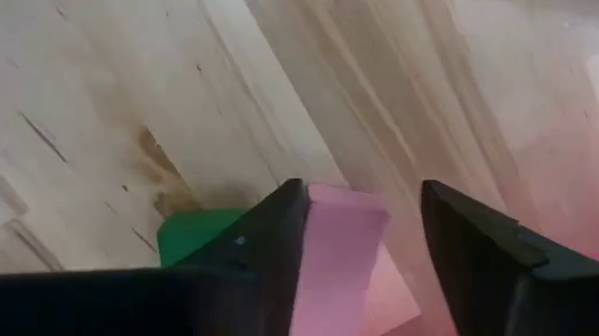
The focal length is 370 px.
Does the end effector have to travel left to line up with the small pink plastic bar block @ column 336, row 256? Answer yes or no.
yes
